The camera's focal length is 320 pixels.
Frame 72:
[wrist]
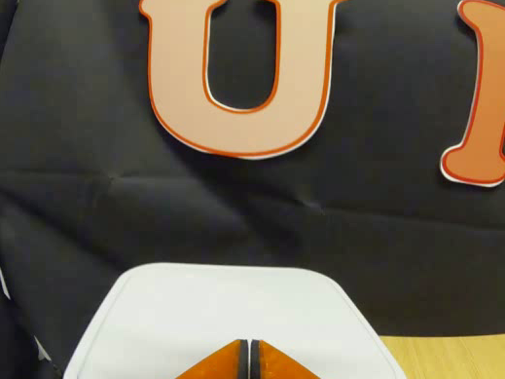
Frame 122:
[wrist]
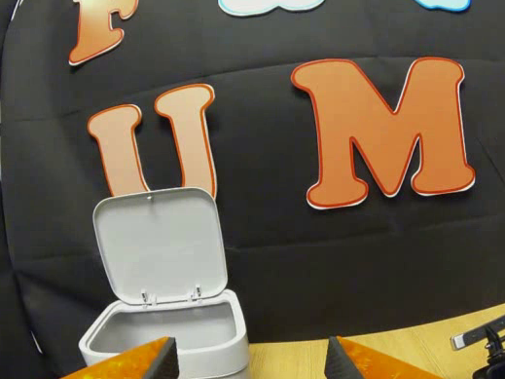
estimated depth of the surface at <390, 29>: 21.6 inches
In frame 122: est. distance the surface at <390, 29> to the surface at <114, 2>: 28.5 inches
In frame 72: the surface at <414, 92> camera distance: 14.7 inches
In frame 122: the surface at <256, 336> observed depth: 29.1 inches
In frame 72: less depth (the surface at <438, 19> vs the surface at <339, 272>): the surface at <438, 19>
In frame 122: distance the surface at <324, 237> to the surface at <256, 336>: 14.5 inches
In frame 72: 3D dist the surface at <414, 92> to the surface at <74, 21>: 23.8 inches
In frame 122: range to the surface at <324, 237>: 25.0 inches
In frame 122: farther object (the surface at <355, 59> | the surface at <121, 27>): the surface at <121, 27>
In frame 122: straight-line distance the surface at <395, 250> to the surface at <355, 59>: 18.6 inches
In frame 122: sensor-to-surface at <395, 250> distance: 24.5 inches
